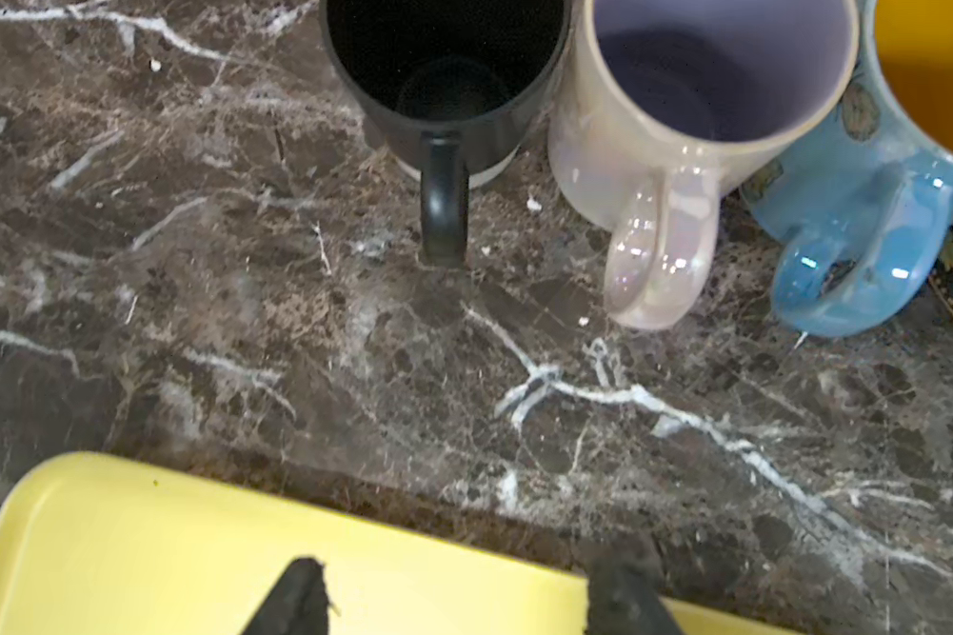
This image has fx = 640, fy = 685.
**As seen in the photo, which lies farther from the camera: the handle at pixel column 894, row 255 or the white ceramic mug at pixel column 723, row 45?**
The white ceramic mug.

**I want to know how far the yellow tray is from the camera.**
Roughly 10.8in.

**Sanity check: how long is the handle at pixel column 894, row 255 really?**
Roughly 2.9in.

